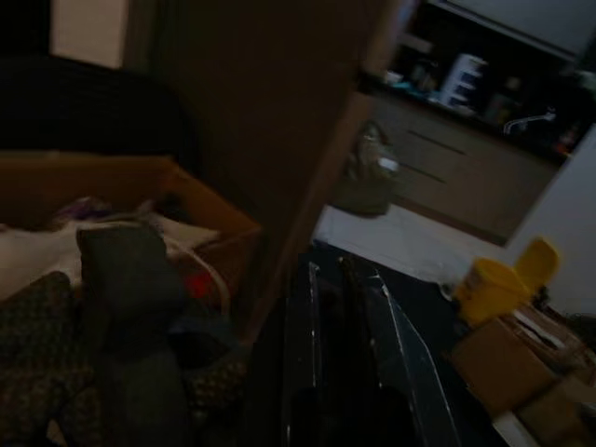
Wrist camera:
which farther point x=47, y=336 vs point x=274, y=253: Point x=274, y=253.
line length point x=47, y=336 to point x=298, y=294: 8 cm.
point x=281, y=345 distance from viewpoint: 7 cm.
depth to point x=298, y=294: 8 cm.
extra camera distance point x=89, y=425 compared to point x=316, y=332: 3 cm.
point x=101, y=221 depth: 69 cm.
direct distance point x=89, y=425–point x=281, y=345: 7 cm.
distance between point x=101, y=221 and point x=316, y=332: 71 cm.
